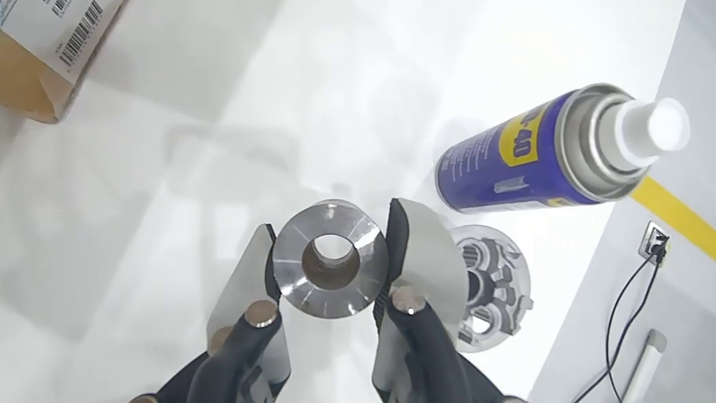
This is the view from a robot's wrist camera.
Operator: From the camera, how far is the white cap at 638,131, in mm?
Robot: 99 mm.
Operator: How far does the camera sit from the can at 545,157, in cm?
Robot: 12.1 cm.
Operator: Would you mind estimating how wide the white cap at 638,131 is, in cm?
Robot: 2.6 cm.
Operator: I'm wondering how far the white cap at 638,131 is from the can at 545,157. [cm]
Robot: 2.9 cm.
